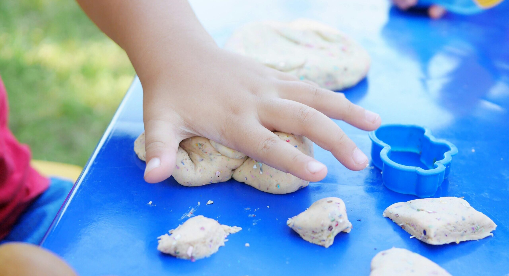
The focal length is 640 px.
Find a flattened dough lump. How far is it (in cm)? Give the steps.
Position in the image: (230, 163)
Edges: (137, 154), (308, 182)
Span in pixels = √((308 − 137)² + (182 − 154)²) = 173 px
Real span ≈ 9.0 cm
Distance from the camera = focal length × real span ÷ span in pixels = 640 × 9.0 ÷ 173 = 33.3 cm
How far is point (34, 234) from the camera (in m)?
0.397
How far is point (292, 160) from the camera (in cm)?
30.8
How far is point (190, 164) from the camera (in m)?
0.331
